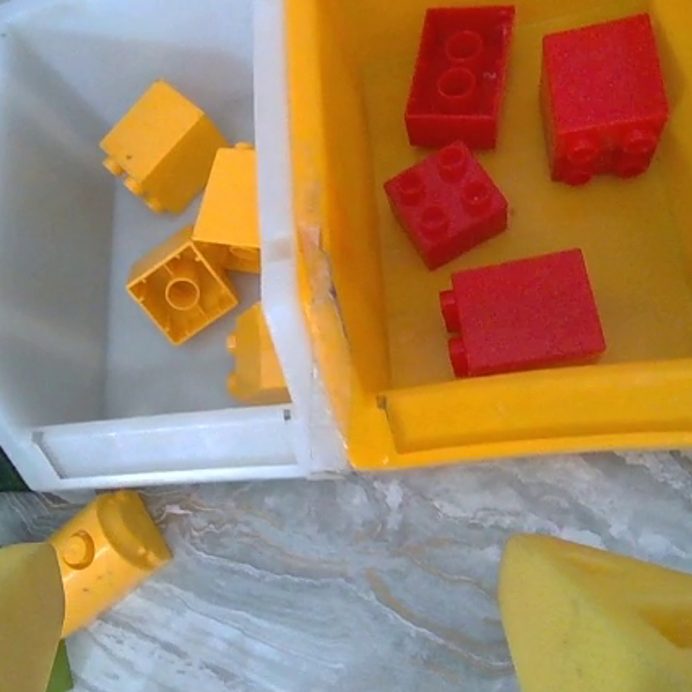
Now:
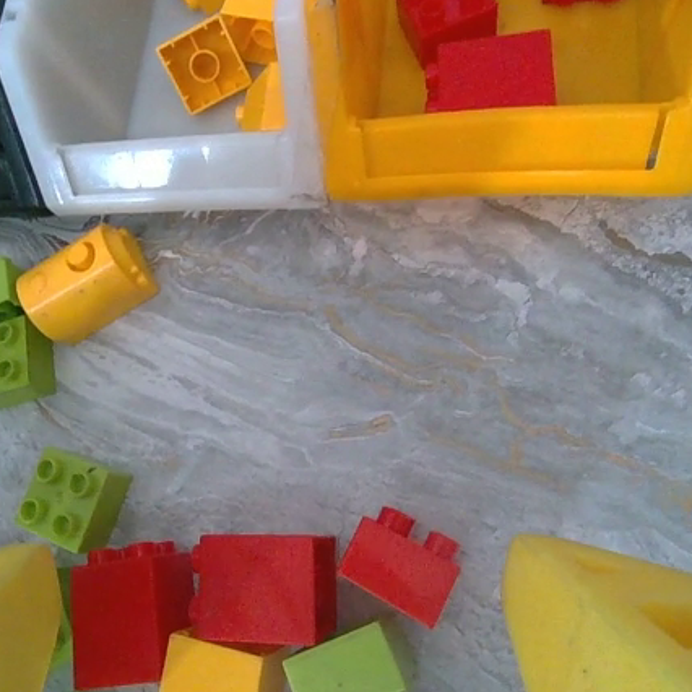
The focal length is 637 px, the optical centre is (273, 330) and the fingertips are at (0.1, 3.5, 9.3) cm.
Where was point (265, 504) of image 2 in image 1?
out of view
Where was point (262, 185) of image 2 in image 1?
[275, 463]
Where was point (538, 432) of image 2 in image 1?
out of view
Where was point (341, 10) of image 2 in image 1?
[342, 290]
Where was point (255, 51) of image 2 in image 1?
[235, 261]
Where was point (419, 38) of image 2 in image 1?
[423, 246]
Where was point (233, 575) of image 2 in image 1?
out of view
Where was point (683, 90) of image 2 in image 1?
out of view
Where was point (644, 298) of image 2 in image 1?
out of view
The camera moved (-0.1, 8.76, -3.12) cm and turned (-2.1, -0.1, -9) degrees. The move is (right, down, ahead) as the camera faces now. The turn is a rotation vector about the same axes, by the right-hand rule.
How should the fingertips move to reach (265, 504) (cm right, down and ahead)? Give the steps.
Match in image 1: out of view, so can't triangulate
Depth ≈ 23.5 cm
Right of the camera = (x − centre x) × depth / focal length = (265 − 273) × 23.5 / 637 = -0.3 cm
Down from the camera = (y − centre y) × depth / focal length = (504 − 330) × 23.5 / 637 = 6.4 cm
From the fingertips = (right, down, depth) − fingertips = (-0.3, 6.4, 23.5) − (0.1, 3.5, 9.3) = (-0.4, 2.9, 14.2) cm
Between the fingers? no
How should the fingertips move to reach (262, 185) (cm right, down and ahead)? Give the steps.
Match in image 1: (275, 463)
Lens distortion: small
Without the rotation = (275, 463) rotated by (2.1, 0.1, 9) degrees = (257, 438)
Parallax in y = 438 − 185 = 253 px
Pixels from centre = 438 − 330 = 108 px
Depth = (focal length × move down − pixels from centre × move ahead) / parallax = (637 × 8.76 − 108 × (-3.12)) / 253 = (5580.12 − (-336.96)) / 253 = 5917.08 / 253 = 23.4 cm
Right of the camera = (x − centre x) × depth / focal length = (262 − 273) × 23.4 / 637 = -0.4 cm
Down from the camera = (y − centre y) × depth / focal length = (185 − 330) × 23.4 / 637 = -5.3 cm
From the fingertips = (right, down, depth) − fingertips = (-0.4, -5.3, 23.4) − (0.1, 3.5, 9.3) = (-0.5, -8.8, 14.1) cm
Between the fingers? no
